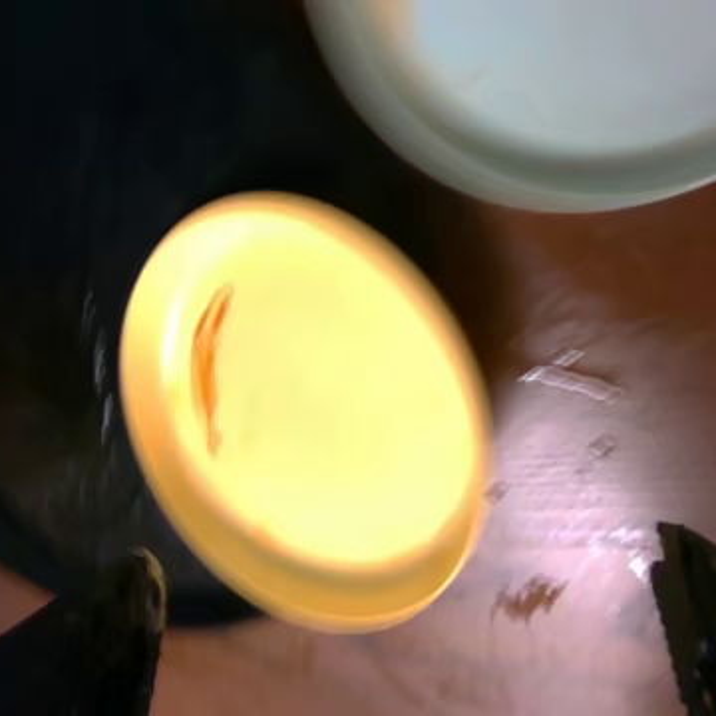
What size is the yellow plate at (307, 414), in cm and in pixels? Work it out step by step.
Real span ~ 20.4 cm
Edges: (204, 207), (409, 616)
Span in the image = sqrt((409 - 204)**2 + (616 - 207)**2) = 457 px
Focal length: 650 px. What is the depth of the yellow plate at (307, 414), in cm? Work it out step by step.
Distance from the camera = focal length * real span / span in the image = 650 * 20.4 / 457 = 29.0 cm
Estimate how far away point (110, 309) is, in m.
0.320
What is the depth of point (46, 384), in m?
0.353
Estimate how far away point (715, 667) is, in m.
0.081
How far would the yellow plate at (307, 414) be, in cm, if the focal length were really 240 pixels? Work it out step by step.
Distance from the camera = focal length * real span / span in the image = 240 * 20.4 / 457 = 10.7 cm
